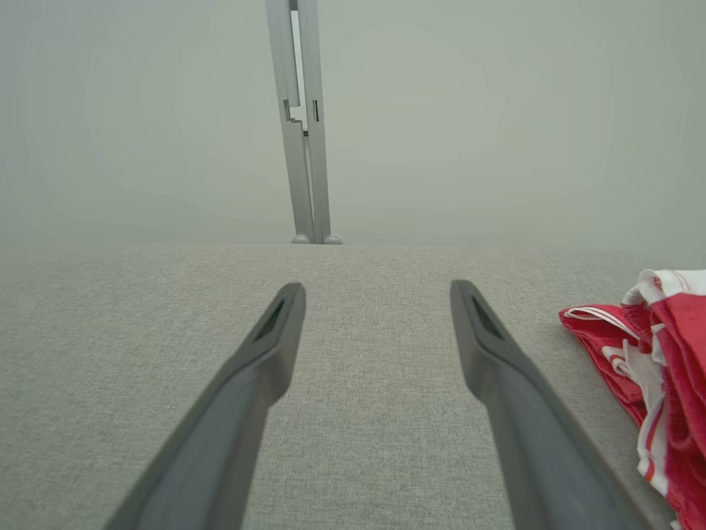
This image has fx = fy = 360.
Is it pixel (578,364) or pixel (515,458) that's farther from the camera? Pixel (578,364).
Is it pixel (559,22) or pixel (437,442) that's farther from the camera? Pixel (559,22).
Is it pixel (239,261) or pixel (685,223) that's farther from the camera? Pixel (685,223).
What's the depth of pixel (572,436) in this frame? 6 cm.
